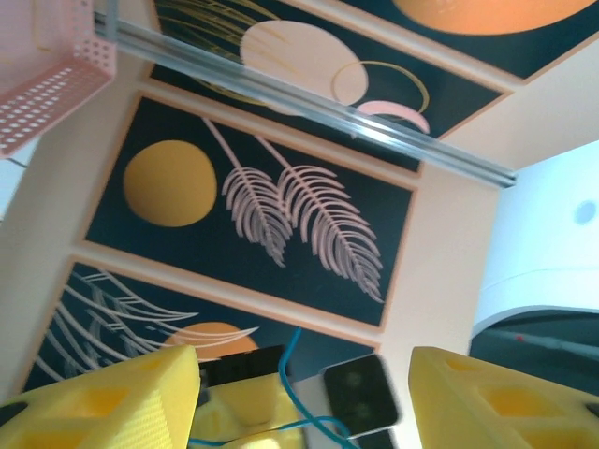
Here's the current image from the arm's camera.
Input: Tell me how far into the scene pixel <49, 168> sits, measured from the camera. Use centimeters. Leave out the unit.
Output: 68.4
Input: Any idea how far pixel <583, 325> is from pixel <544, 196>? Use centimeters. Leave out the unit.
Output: 70.1
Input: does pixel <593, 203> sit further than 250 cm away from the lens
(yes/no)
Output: No
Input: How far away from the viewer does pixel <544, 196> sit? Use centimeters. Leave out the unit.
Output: 204.4
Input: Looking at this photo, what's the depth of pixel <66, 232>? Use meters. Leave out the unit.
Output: 0.687
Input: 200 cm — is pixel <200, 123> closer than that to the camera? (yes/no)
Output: Yes
